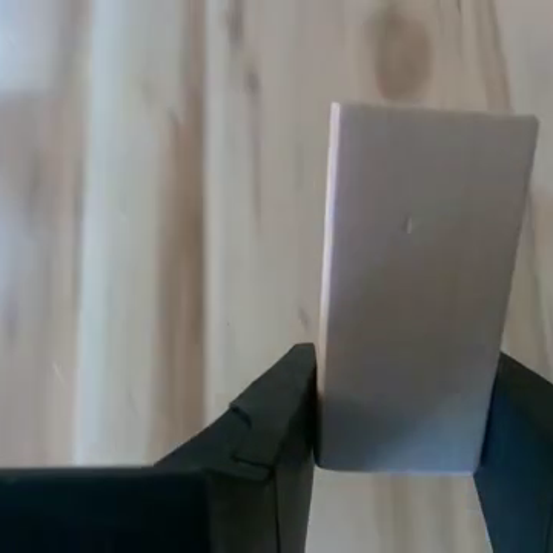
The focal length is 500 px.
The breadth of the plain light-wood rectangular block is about 1 inch.
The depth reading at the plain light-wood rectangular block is 3 inches.
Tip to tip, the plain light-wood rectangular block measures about 2 inches.
